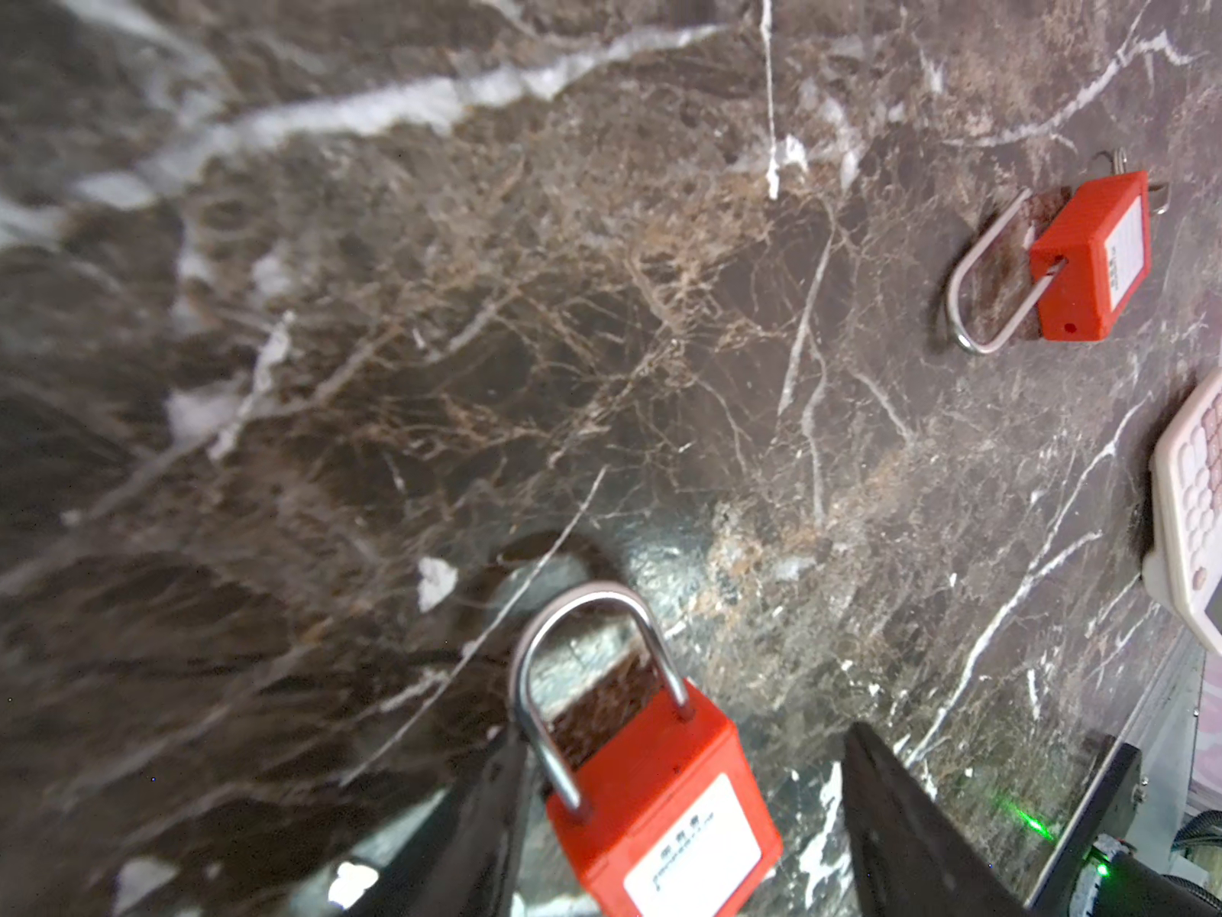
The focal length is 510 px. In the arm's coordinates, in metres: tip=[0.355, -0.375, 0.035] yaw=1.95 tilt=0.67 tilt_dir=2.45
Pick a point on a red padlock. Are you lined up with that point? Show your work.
Red padlock: at (658, 816)
Where the gripper would land if lowered straight down: (614, 688)
Error right in the image ≈ -0.001 m
Error up in the image ≈ -0.014 m
Image right, in the arm's axes = (cos(yaw), sin(yaw)) = (cos(1.95), sin(1.95)) = (-0.370, 0.929)
Image up, in the arm's axes = (-sin(yaw), cos(yaw)) = (-0.929, -0.370)
Move = error right · image right + error up · image up = -0.001 · (-0.370, 0.929) + (-0.014) · (-0.929, -0.370) = (0.013, 0.004) m
New position = tip + move = (0.355, -0.375) + (0.013, 0.004) = (0.368, -0.371) m
Distance to move = √(0.013² + 0.004²) = 0.014 m
Lined up (within 0.02 m)? 0.014 < 0.02, so yes
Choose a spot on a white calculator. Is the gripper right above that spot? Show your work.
White calculator: at (1208, 562)
Where the gripper would land if lowered straight down: (614, 688)
Error right in the image ≈ 0.417 m
Error up in the image ≈ -0.051 m, ignoring height (the point only appears above the landing spot because of the viewpoint)
Image right, in the arm's axes = (cos(yaw), sin(yaw)) = (cos(1.95), sin(1.95)) = (-0.370, 0.929)
Image up, in the arm's axes = (-sin(yaw), cos(yaw)) = (-0.929, -0.370)
Move = error right · image right + error up · image up = 0.417 · (-0.370, 0.929) + (-0.051) · (-0.929, -0.370) = (-0.107, 0.406) m
New position = tip + move = (0.355, -0.375) + (-0.107, 0.406) = (0.248, 0.031) m
Distance to move = √((-0.107)² + 0.406²) = 0.420 m
Lined up (within 0.02 m)? 0.420 ≥ 0.02, so no
